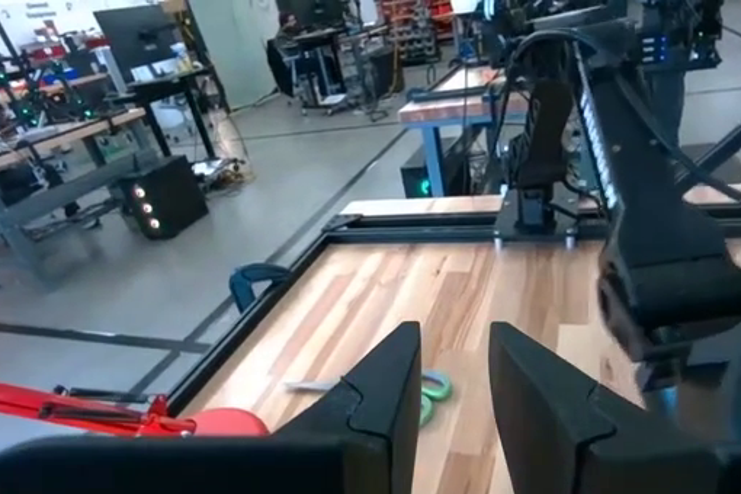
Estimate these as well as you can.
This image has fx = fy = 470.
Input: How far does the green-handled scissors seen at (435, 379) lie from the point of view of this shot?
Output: 0.514m
